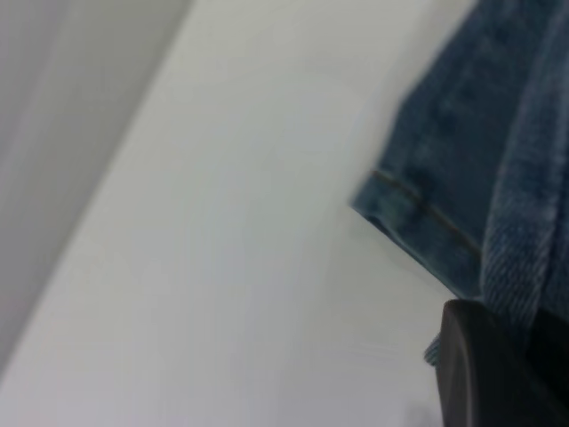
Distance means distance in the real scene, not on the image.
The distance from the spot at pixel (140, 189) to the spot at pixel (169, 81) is 2.3 inches.
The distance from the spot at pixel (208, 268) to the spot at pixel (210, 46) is 4.3 inches.
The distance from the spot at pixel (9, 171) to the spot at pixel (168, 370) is 6.4 inches.
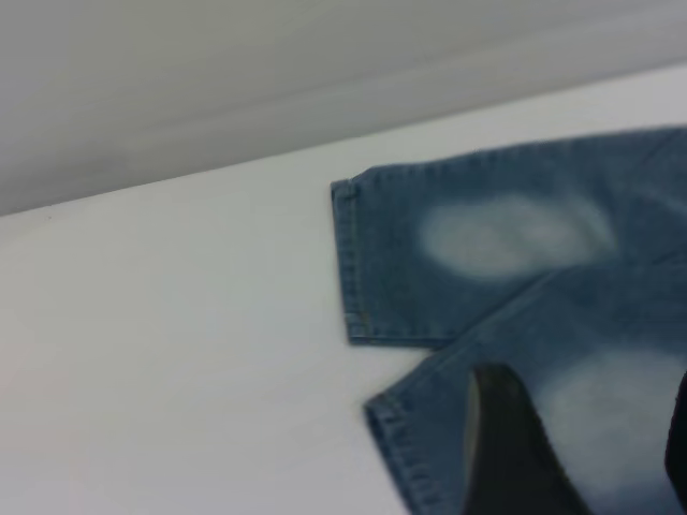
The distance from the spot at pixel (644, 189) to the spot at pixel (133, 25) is 19.7 inches.
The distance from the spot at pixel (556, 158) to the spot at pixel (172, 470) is 17.9 inches.
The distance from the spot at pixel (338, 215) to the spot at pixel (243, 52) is 7.5 inches.
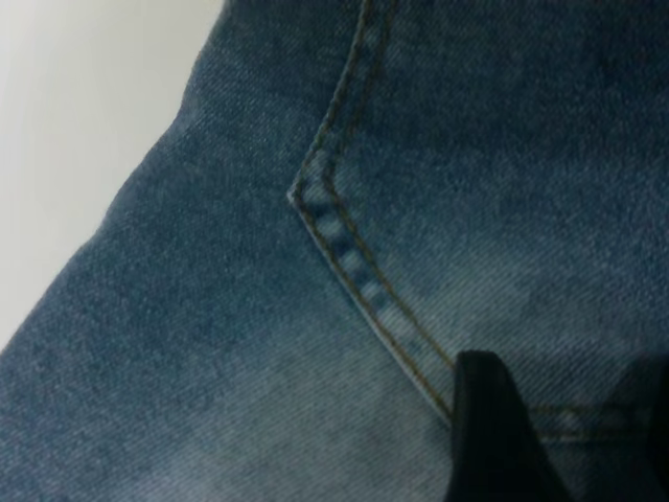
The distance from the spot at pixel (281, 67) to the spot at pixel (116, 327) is 2.7 inches.
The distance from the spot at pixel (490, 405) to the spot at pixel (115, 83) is 5.0 inches.
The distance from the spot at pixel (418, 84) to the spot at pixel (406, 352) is 2.2 inches.
